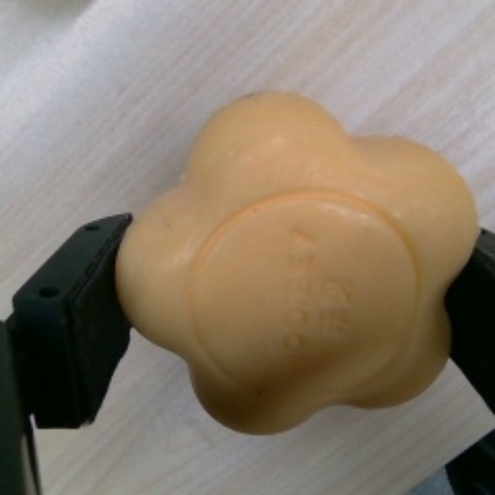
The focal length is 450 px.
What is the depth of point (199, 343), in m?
0.077
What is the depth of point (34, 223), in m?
0.139
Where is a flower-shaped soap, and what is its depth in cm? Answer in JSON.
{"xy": [289, 262], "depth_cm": 7.2}
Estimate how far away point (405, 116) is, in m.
0.130
